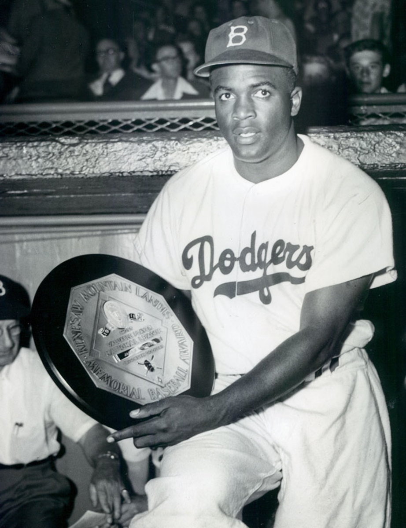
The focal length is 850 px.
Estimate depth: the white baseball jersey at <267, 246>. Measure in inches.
64.0 in
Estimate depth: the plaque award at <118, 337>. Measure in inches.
63.2 in
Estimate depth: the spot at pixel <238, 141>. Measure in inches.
61.8 in
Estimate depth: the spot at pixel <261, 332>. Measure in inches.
63.9 in
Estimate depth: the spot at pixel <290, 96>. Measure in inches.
62.6 in
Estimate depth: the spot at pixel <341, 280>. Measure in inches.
60.0 in
